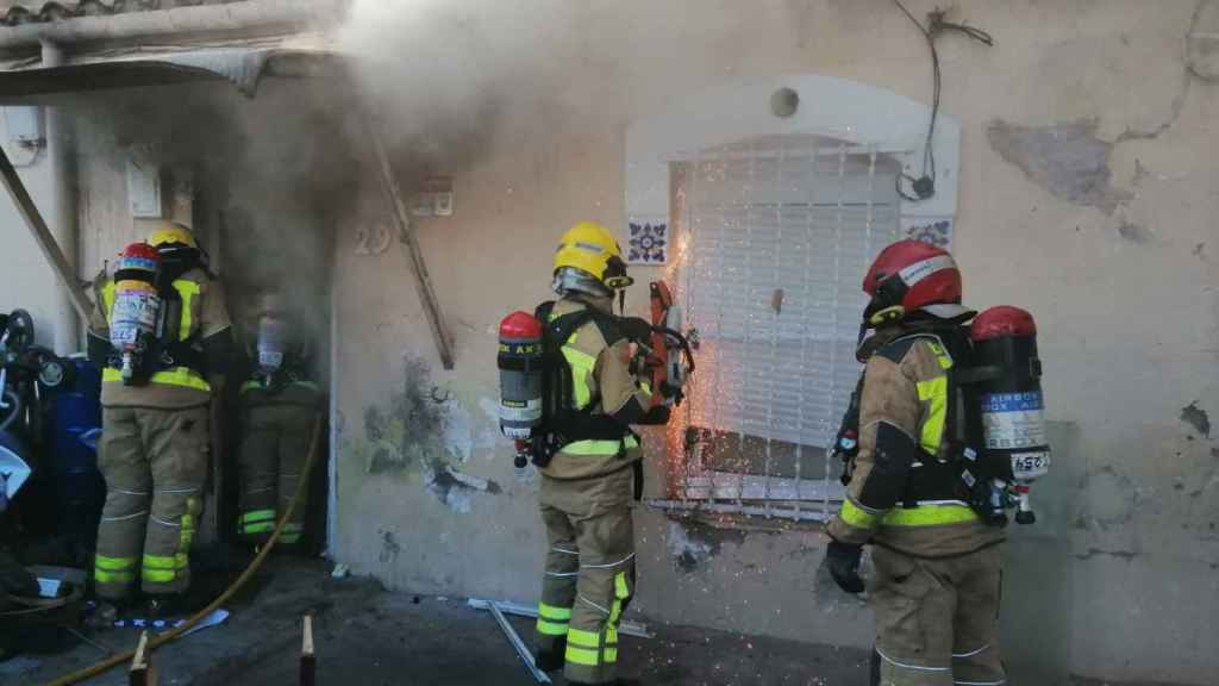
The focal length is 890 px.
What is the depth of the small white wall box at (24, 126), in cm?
639.1
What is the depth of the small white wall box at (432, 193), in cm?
552.0
